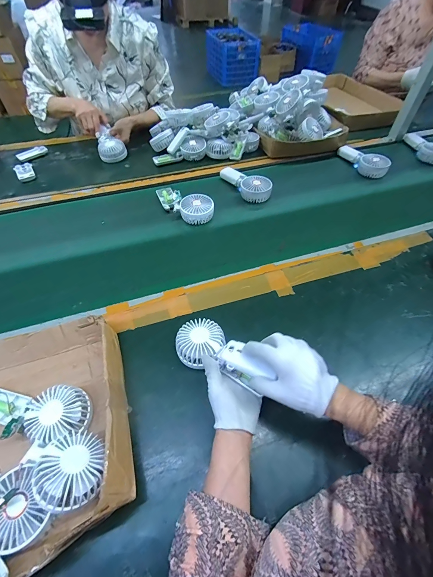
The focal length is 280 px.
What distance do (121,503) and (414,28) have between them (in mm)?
1888

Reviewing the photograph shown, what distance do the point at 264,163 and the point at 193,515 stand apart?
945 mm

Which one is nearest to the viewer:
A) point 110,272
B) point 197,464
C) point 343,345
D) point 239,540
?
point 239,540

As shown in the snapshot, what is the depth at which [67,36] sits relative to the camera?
2.727ft

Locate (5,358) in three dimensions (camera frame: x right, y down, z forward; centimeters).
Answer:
(-37.3, 12.4, 48.6)

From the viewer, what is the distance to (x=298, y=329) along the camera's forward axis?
0.54m

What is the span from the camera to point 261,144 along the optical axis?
947 millimetres

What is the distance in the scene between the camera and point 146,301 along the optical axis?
57.5 cm

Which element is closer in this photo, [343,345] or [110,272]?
[343,345]

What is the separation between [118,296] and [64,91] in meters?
0.79

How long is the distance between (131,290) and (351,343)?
0.52 metres

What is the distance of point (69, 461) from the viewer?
0.34m

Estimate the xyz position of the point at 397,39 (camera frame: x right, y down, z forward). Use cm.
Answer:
(79.0, -108.6, 119.8)

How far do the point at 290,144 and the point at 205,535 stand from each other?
0.98m

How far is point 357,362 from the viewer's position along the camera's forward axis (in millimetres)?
501

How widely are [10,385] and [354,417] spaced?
1.805 ft

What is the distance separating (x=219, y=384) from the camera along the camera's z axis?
16.20 inches

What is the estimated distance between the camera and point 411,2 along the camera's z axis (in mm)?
1135

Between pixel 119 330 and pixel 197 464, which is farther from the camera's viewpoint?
pixel 119 330

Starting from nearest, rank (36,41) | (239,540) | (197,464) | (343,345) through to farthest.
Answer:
(239,540) < (197,464) < (343,345) < (36,41)

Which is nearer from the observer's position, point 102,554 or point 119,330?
point 102,554

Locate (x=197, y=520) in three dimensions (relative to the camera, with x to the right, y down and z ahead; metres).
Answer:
(-0.023, 0.279, 0.331)

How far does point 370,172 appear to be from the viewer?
0.85 metres
